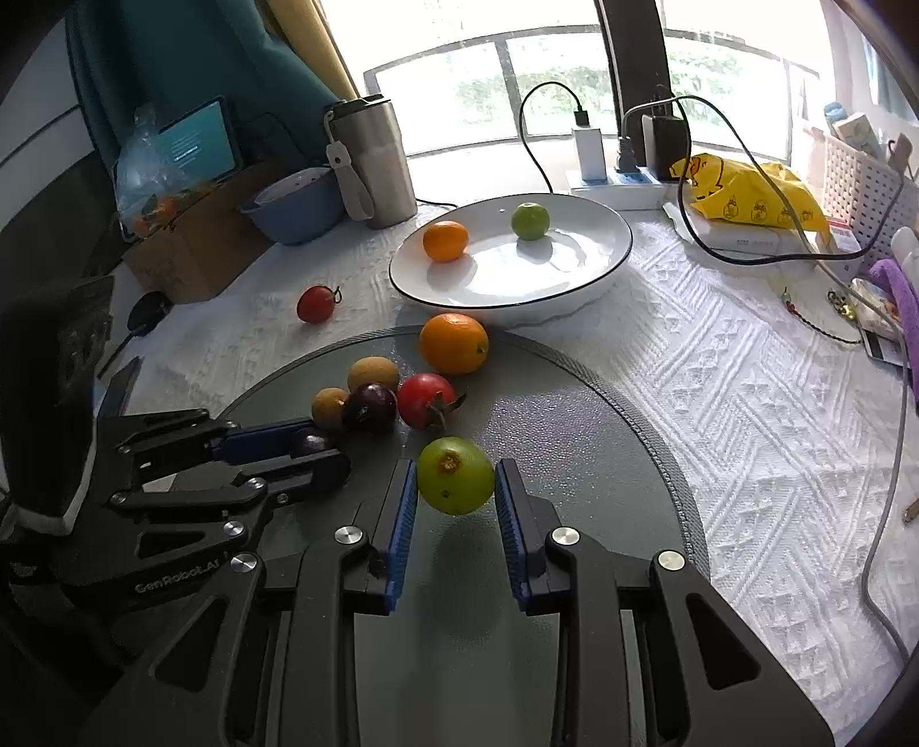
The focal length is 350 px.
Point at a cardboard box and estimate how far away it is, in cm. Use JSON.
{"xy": [190, 253], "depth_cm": 35.1}
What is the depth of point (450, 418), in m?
0.177
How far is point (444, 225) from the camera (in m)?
0.266
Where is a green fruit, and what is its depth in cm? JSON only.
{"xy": [455, 474], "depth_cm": 11.3}
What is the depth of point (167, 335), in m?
0.384
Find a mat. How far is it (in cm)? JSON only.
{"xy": [575, 437], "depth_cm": 15.1}
